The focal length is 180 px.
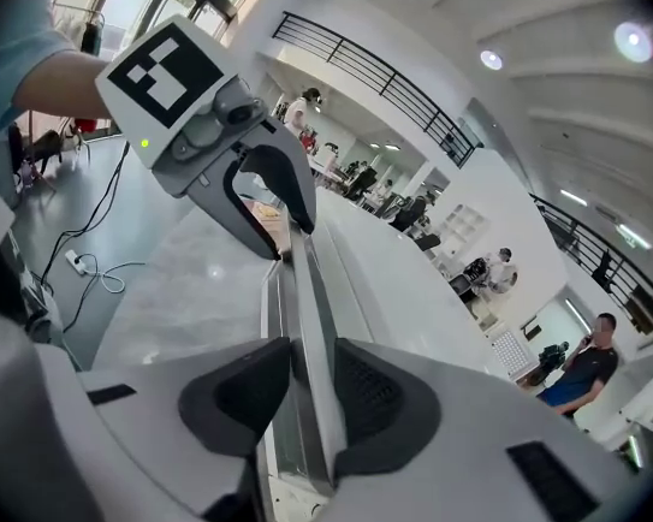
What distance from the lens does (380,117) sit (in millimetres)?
3400

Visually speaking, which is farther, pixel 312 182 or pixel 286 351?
pixel 312 182

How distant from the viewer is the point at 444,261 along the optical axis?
344.3 centimetres

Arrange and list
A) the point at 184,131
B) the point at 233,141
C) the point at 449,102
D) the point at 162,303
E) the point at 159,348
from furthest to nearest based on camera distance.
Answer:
the point at 449,102 → the point at 162,303 → the point at 159,348 → the point at 233,141 → the point at 184,131

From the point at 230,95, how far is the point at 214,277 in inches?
14.06

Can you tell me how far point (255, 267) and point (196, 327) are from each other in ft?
0.67

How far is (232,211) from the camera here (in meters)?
0.13

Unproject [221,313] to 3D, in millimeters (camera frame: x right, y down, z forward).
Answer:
(-197, 102, 309)

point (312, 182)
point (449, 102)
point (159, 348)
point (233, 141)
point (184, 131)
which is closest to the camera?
point (184, 131)

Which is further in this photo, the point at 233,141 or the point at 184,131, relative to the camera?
the point at 233,141

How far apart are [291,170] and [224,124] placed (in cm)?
6.8

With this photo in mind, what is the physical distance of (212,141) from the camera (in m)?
0.10

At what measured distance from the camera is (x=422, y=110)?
10.696 feet

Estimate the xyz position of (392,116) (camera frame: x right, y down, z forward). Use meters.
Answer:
(1.591, -3.326, 3.371)

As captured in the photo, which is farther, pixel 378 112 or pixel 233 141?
pixel 378 112

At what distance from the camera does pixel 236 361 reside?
68 millimetres

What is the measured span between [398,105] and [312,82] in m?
2.12

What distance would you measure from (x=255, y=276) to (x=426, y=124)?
5217 mm

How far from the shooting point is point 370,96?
3.14m

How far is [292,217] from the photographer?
0.577 ft

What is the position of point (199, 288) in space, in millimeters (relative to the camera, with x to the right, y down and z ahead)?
(-252, 57, 313)

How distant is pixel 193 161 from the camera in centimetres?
10.1

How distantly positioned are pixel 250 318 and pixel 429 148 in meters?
5.25
